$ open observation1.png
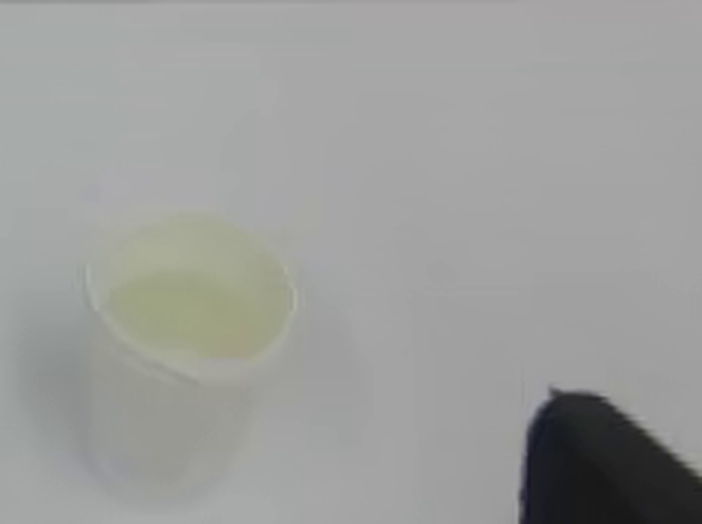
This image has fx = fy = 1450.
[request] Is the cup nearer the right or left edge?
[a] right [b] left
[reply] b
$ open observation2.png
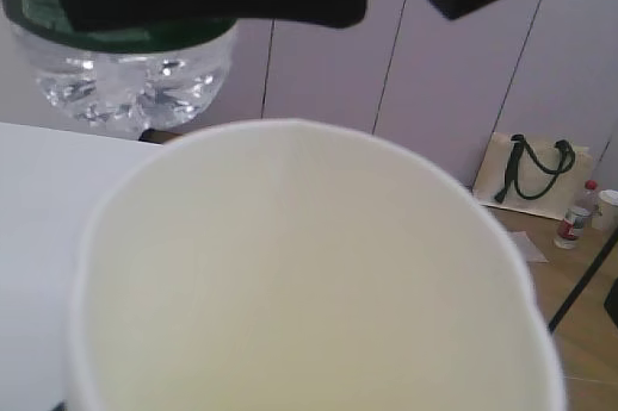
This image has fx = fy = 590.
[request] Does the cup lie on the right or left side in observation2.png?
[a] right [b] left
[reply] a
